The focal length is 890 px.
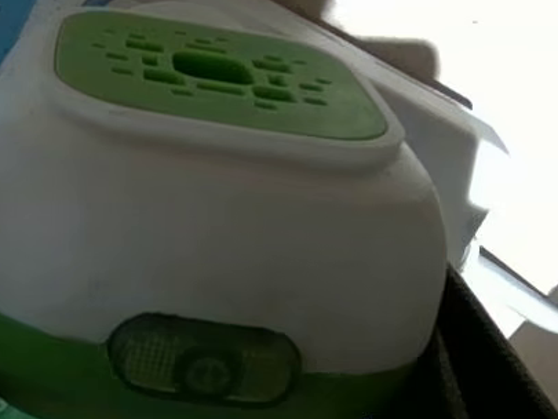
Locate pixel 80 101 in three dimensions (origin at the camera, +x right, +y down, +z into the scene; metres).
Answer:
(-0.021, -0.011, 0.091)

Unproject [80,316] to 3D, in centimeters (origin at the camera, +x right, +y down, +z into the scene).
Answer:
(-2.0, 1.1, 8.8)

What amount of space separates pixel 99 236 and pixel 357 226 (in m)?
0.027

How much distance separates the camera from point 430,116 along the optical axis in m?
0.179

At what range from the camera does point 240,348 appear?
91mm

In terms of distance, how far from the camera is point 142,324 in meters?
0.088

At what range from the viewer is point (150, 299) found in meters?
0.089

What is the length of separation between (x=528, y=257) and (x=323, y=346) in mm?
133

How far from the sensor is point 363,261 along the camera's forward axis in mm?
96

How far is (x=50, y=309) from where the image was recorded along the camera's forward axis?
88mm

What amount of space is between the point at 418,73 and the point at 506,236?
4.7cm

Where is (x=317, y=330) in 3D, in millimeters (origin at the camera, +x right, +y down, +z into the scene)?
(4, 13, 95)

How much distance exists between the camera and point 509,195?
0.207m

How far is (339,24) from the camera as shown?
18.0cm

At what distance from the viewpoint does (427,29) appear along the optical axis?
18.4 cm
